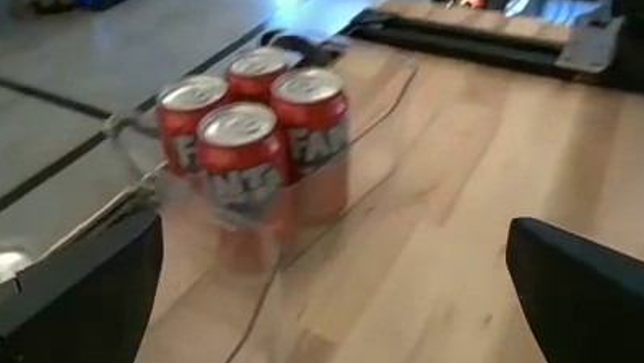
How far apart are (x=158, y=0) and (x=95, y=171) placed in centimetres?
184.5

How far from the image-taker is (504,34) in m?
0.754

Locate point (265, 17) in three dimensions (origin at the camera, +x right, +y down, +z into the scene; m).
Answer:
(-0.334, -0.976, 3.061)

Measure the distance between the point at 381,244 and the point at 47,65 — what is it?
2.765 metres

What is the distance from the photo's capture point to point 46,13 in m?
3.306

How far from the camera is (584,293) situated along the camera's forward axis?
87mm

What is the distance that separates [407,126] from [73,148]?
183.6 centimetres

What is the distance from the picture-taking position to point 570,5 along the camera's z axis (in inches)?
106.81

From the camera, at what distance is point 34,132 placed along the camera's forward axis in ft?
7.115

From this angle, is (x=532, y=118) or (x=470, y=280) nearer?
(x=470, y=280)

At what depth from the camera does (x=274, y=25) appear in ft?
9.672

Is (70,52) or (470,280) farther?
(70,52)

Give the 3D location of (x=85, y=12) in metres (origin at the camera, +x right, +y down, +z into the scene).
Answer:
(-1.540, -1.100, 3.271)

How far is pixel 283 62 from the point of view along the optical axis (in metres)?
0.455

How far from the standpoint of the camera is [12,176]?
1937 millimetres

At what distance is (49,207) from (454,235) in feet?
5.604

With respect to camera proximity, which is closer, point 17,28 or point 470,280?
point 470,280

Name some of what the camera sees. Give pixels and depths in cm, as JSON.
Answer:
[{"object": "red cans", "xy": [254, 137], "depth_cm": 36.6}]
